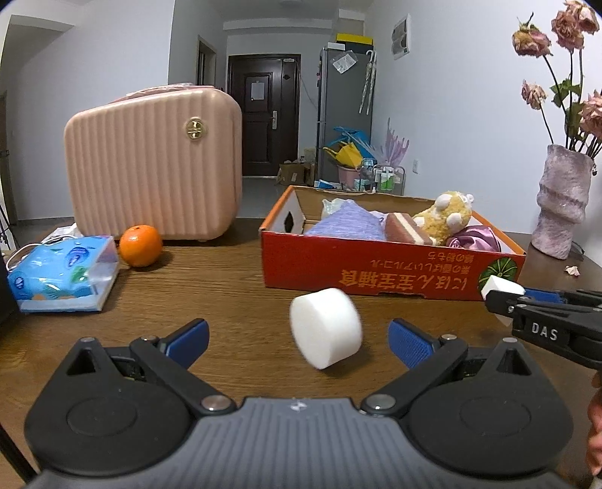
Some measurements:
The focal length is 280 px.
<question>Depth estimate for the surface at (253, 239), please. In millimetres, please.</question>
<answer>Around 447mm</answer>
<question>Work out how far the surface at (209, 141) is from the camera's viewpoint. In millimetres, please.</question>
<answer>Around 346mm</answer>
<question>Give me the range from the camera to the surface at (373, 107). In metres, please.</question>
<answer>Around 2.577m</answer>
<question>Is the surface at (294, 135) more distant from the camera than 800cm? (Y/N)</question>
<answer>N</answer>
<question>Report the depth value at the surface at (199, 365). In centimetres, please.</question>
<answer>Around 21.1cm</answer>
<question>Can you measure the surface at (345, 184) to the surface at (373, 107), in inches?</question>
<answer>Around 35.7in</answer>
